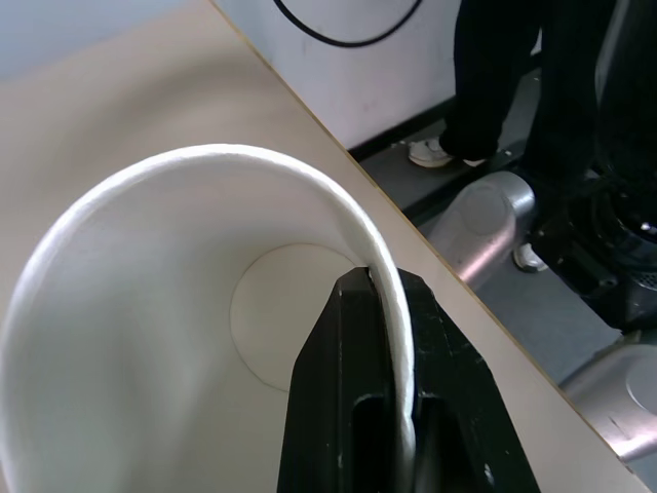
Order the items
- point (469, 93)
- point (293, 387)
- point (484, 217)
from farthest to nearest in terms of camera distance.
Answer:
point (469, 93) > point (484, 217) > point (293, 387)

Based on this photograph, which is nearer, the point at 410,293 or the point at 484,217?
the point at 410,293

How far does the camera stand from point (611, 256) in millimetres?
363

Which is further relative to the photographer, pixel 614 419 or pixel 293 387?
pixel 614 419

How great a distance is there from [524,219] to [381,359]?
420mm

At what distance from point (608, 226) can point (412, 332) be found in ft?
1.244

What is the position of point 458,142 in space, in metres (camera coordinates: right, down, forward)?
(0.364, -0.298, 1.131)

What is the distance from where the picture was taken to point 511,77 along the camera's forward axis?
37.16 inches

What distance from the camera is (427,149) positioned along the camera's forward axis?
3.934 feet

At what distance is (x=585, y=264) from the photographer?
0.387m

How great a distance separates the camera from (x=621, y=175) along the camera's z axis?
307 millimetres

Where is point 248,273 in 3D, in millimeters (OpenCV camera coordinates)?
(-26, 8, 134)

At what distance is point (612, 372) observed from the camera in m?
0.378

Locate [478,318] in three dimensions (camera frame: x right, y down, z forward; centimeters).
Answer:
(10.2, 4.8, 27.3)

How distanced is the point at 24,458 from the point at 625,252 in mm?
423

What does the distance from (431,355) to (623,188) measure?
340mm

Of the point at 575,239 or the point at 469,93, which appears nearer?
the point at 575,239

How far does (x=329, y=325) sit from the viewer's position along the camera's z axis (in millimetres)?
67

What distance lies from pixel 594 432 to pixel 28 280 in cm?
28.7

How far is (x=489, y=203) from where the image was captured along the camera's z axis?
17.23 inches

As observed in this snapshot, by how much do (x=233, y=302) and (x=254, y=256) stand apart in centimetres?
1.9

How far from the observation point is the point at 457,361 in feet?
0.203

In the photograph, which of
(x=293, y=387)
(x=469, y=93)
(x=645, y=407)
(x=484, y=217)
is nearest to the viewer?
(x=293, y=387)
